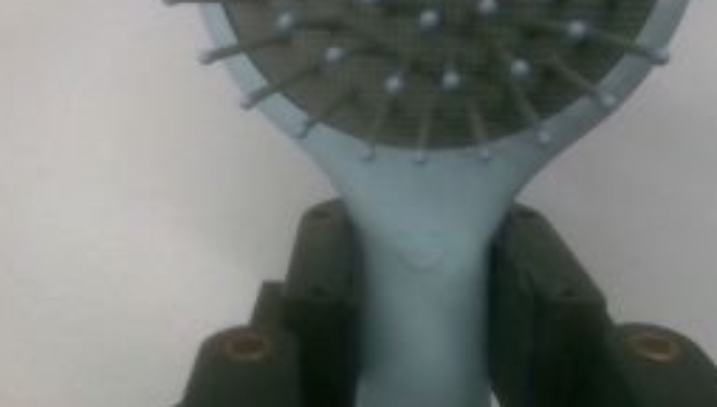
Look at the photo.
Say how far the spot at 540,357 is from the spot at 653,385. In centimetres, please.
Approximately 1.4 centimetres.
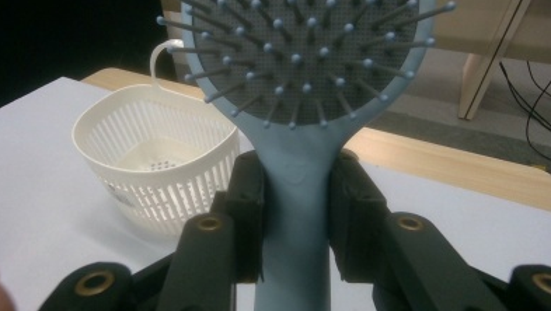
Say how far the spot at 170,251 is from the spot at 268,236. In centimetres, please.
Approximately 23.6 centimetres.
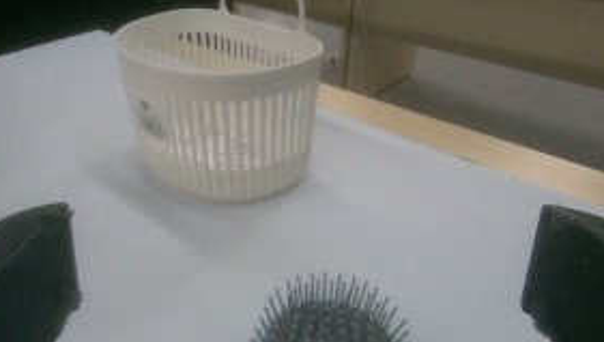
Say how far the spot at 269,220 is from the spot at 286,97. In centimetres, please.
Approximately 8.6 centimetres.
